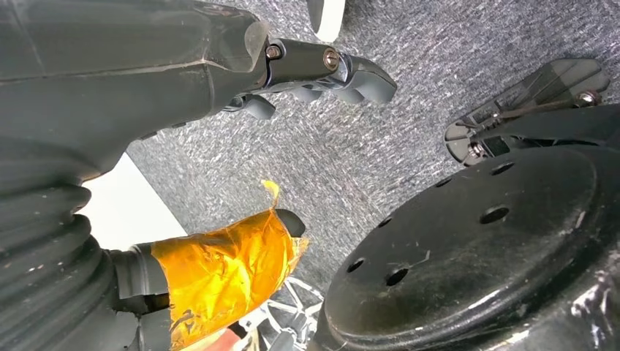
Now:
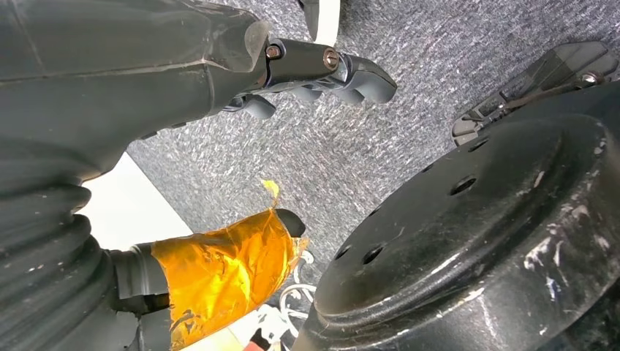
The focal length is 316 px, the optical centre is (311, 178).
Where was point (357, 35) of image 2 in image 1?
[359, 31]
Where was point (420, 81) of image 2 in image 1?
[418, 83]
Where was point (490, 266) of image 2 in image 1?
[534, 308]
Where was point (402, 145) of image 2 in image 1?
[394, 145]
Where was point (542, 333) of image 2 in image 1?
out of view
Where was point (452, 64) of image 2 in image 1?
[450, 69]
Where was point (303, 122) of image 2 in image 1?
[297, 114]
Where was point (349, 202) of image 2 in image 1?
[336, 198]
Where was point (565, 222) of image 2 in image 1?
[613, 270]
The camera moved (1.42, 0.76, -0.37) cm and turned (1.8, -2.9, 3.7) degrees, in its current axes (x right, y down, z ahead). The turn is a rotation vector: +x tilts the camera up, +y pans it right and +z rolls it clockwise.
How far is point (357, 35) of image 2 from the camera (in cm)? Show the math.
Same point in image 1: (359, 31)
Lens distortion: small
With the camera's turn undone = (359, 31) rotated by (-1.8, 2.9, -3.7) degrees = (365, 38)
Parallax in x = 365 − 357 = 8 px, too small to triangulate
Depth ≈ 62.5 cm
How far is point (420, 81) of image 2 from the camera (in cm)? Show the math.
Same point in image 1: (418, 83)
Lens distortion: small
With the camera's turn undone = (418, 83) rotated by (-1.8, 2.9, -3.7) degrees = (429, 85)
Parallax in x = 429 − 420 = 9 px, too small to triangulate
Depth ≈ 60.2 cm
